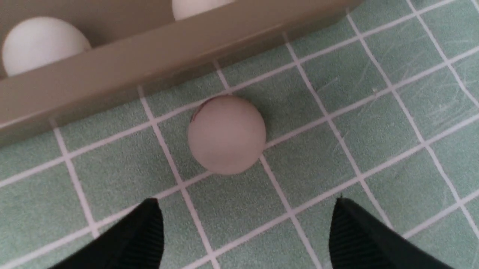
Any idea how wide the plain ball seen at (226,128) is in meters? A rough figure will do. 0.04 meters
